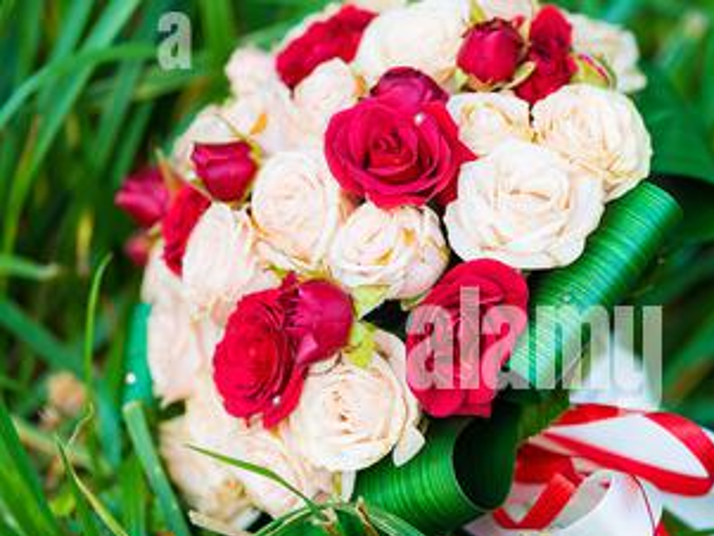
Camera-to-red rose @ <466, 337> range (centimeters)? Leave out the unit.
54.4
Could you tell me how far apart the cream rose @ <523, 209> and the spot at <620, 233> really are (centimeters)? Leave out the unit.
3.8
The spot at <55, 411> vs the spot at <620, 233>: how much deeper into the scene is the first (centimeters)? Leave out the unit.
12.1
